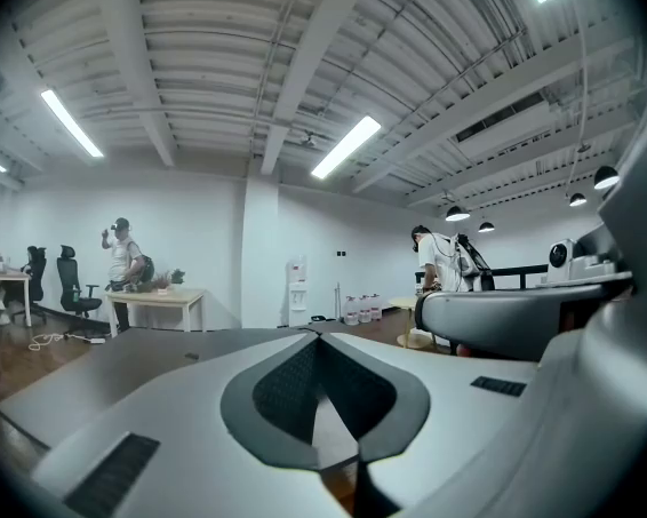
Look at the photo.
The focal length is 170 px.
Input: Is the spot at [280, 128] or the spot at [242, 267] the nearer one?
[a] the spot at [242, 267] [b] the spot at [280, 128]
Output: b
Input: Is the spot at [232, 303] or the spot at [381, 248] the nearer one?
[a] the spot at [381, 248] [b] the spot at [232, 303]
Output: b
Input: Is the spot at [224, 215] or the spot at [370, 300] the nearer one?
[a] the spot at [370, 300] [b] the spot at [224, 215]
Output: b
Input: How far does the spot at [232, 303] sit from the spot at [280, 128]?
[a] 2.7 meters [b] 5.0 meters
Output: a
Input: Depth reading at the spot at [262, 151]?
[a] 2.6 meters [b] 5.3 meters
Output: a
